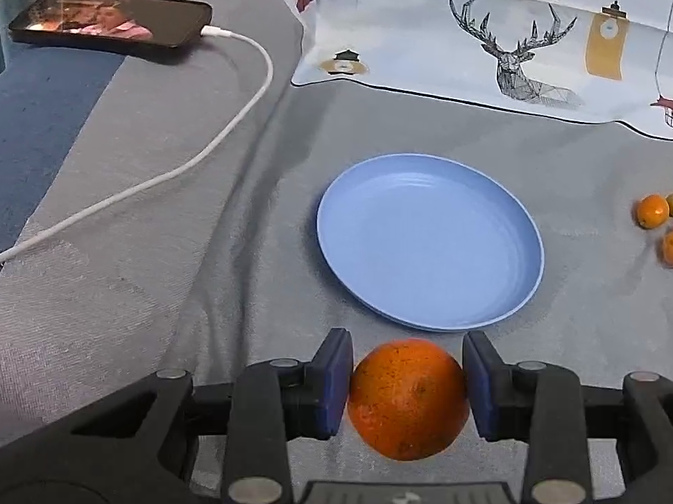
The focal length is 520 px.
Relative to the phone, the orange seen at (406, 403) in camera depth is closer.
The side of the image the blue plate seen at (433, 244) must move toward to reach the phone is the left.
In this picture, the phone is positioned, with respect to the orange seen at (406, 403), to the left.
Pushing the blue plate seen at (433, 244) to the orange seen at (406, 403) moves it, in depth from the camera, closer
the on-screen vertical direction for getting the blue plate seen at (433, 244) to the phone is up
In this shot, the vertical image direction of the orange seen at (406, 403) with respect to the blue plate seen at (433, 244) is down.
